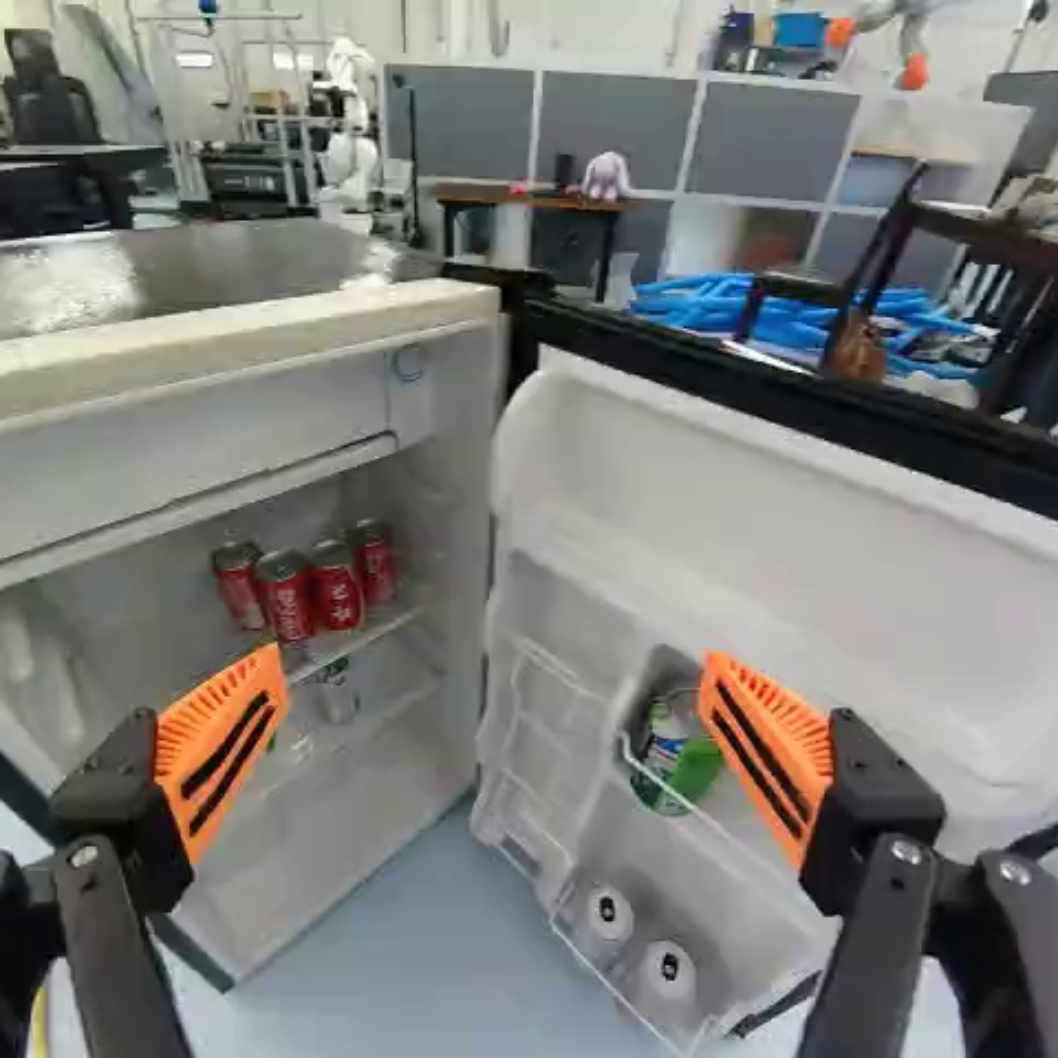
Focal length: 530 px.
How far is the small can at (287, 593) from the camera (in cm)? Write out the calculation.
True span ~ 11.0 cm
Edges: (275, 551), (301, 640)
Span in pixels = sqrt((301 - 275)**2 + (640 - 551)**2) = 93 px
Distance = focal length * true span / span in pixels = 530 * 11.0 / 93 = 62.7 cm
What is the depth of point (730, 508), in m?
0.353
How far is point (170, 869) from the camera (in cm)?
11.8
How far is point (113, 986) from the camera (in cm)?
8.2
